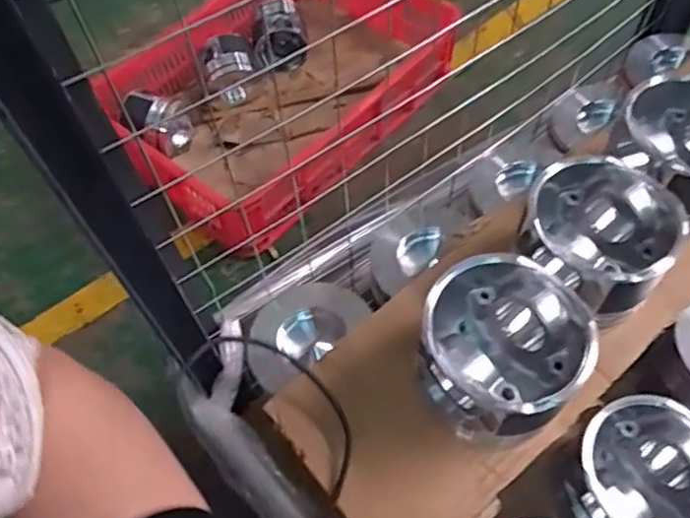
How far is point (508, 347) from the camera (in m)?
0.398
